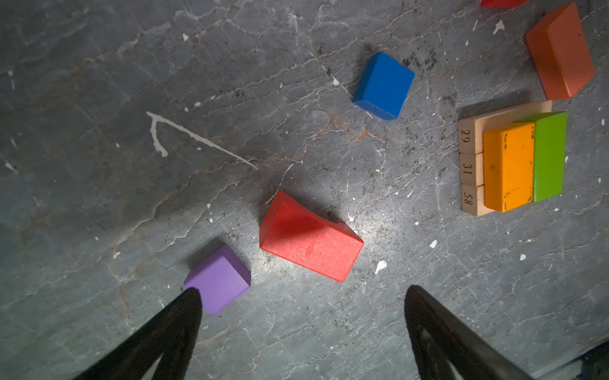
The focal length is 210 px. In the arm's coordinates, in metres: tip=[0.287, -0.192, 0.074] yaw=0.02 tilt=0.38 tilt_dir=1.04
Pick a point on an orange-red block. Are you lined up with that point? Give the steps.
Orange-red block: at (320, 244)
Going straight down, the gripper lands at: (289, 259)
Gap right in the image ≈ 0.019 m
Gap up in the image ≈ 0.008 m
Image right, in the arm's axes = (cos(yaw), sin(yaw)) = (cos(0.02), sin(0.02)) = (1.000, 0.020)
Image up, in the arm's axes = (-sin(yaw), cos(yaw)) = (-0.020, 1.000)
Move = gap right × image right + gap up × image up = 0.019 × (1.000, 0.020) + 0.008 × (-0.020, 1.000) = (0.019, 0.008) m
New position = tip + move = (0.287, -0.192) + (0.019, 0.008) = (0.306, -0.184) m
Distance to move = √(0.019² + 0.008²) = 0.021 m
Lined up (within 0.02 m)? 0.021 ≥ 0.02, so no
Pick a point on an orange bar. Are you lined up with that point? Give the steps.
Orange bar: at (508, 141)
Going straight down, the gripper lands at: (289, 259)
Gap right in the image ≈ 0.154 m
Gap up in the image ≈ 0.067 m
Image right, in the arm's axes = (cos(yaw), sin(yaw)) = (cos(0.02), sin(0.02)) = (1.000, 0.020)
Image up, in the arm's axes = (-sin(yaw), cos(yaw)) = (-0.020, 1.000)
Move = gap right × image right + gap up × image up = 0.154 × (1.000, 0.020) + 0.067 × (-0.020, 1.000) = (0.153, 0.070) m
New position = tip + move = (0.287, -0.192) + (0.153, 0.070) = (0.440, -0.122) m
Distance to move = √(0.153² + 0.070²) = 0.168 m
Lined up (within 0.02 m)? 0.168 ≥ 0.02, so no
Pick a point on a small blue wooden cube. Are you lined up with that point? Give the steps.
Small blue wooden cube: at (385, 82)
Going straight down, the gripper lands at: (289, 259)
Gap right in the image ≈ 0.065 m
Gap up in the image ≈ 0.103 m
Image right, in the arm's axes = (cos(yaw), sin(yaw)) = (cos(0.02), sin(0.02)) = (1.000, 0.020)
Image up, in the arm's axes = (-sin(yaw), cos(yaw)) = (-0.020, 1.000)
Move = gap right × image right + gap up × image up = 0.065 × (1.000, 0.020) + 0.103 × (-0.020, 1.000) = (0.063, 0.104) m
New position = tip + move = (0.287, -0.192) + (0.063, 0.104) = (0.350, -0.088) m
Distance to move = √(0.063² + 0.104²) = 0.122 m
Lined up (within 0.02 m)? 0.122 ≥ 0.02, so no
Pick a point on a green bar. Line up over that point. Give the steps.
Green bar: at (550, 123)
Going straight down, the gripper lands at: (289, 259)
Gap right in the image ≈ 0.190 m
Gap up in the image ≈ 0.079 m
Image right, in the arm's axes = (cos(yaw), sin(yaw)) = (cos(0.02), sin(0.02)) = (1.000, 0.020)
Image up, in the arm's axes = (-sin(yaw), cos(yaw)) = (-0.020, 1.000)
Move = gap right × image right + gap up × image up = 0.190 × (1.000, 0.020) + 0.079 × (-0.020, 1.000) = (0.188, 0.083) m
New position = tip + move = (0.287, -0.192) + (0.188, 0.083) = (0.475, -0.109) m
Distance to move = √(0.188² + 0.083²) = 0.206 m
Lined up to begin with (within 0.02 m)? 0.206 ≥ 0.02, so no
